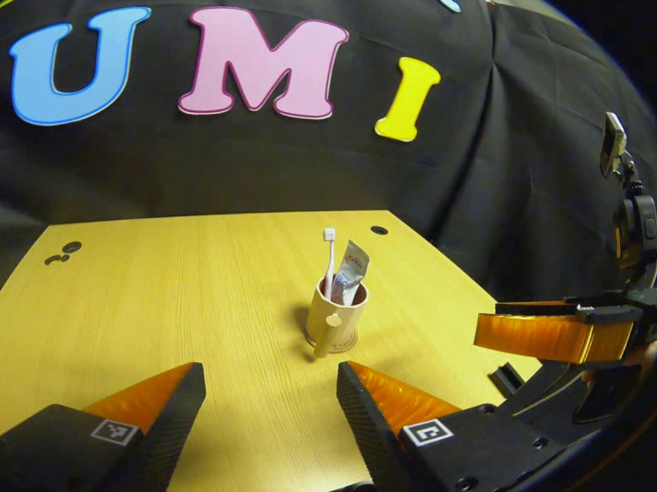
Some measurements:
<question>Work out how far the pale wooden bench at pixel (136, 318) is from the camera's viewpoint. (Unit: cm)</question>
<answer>35.3 cm</answer>
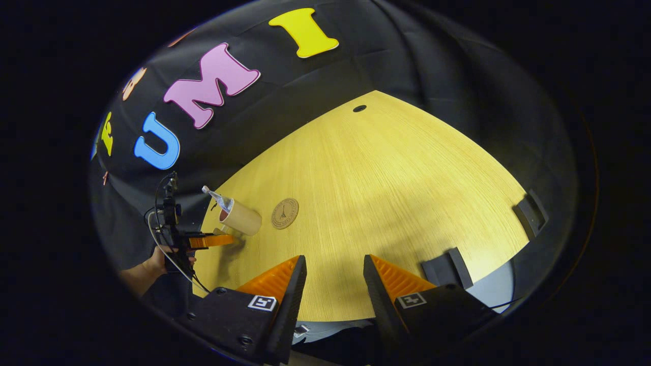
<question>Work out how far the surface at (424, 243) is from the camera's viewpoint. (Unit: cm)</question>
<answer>18.0 cm</answer>
